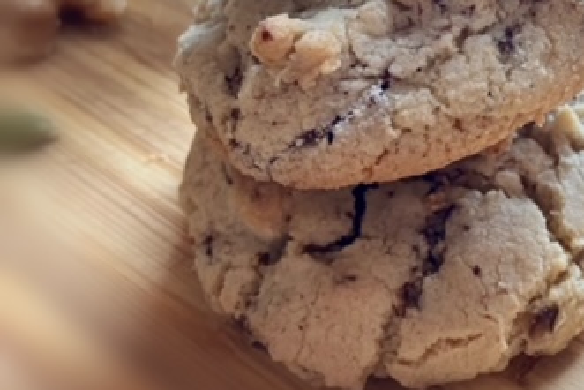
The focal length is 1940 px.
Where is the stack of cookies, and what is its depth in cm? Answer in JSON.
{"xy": [422, 41], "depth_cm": 25.3}
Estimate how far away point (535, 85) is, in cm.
25.2
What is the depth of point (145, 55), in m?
0.333
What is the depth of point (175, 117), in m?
0.318
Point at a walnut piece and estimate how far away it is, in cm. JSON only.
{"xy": [297, 46], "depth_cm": 24.9}
